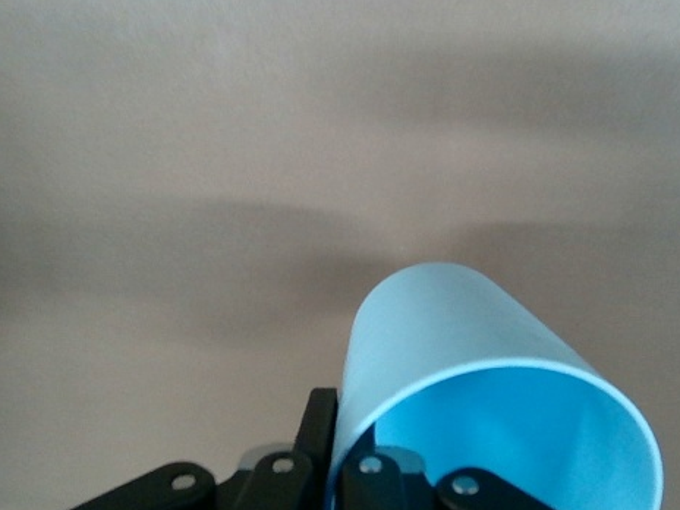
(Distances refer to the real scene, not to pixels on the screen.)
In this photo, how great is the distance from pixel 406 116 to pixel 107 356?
0.198 m

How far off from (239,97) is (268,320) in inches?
4.33

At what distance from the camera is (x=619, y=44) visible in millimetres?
222

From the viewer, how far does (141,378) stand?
31.0 cm

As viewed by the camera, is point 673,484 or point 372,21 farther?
point 673,484

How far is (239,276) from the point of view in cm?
28.0

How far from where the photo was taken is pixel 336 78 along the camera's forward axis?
0.238 m

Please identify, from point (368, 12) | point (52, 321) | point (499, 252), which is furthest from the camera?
point (52, 321)

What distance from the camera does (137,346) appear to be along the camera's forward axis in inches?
11.88

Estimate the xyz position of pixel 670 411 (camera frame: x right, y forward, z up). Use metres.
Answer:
(0.175, 0.293, -0.083)

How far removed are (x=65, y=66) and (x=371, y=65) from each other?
0.131 meters

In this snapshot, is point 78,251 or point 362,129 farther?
point 78,251

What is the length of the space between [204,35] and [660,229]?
22.0cm

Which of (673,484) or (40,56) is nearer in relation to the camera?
(40,56)

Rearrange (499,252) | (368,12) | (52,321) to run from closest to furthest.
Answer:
1. (368,12)
2. (499,252)
3. (52,321)

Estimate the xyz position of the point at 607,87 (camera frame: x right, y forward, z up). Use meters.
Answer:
(0.113, 0.230, 0.071)

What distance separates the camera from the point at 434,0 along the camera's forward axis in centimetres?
22.2

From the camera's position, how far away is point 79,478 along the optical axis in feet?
1.123

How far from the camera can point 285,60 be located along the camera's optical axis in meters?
0.237

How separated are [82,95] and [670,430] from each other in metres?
0.336

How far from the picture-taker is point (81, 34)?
23.9cm

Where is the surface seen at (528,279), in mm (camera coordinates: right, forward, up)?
(90, 268, -12)

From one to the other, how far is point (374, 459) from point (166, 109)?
186 mm
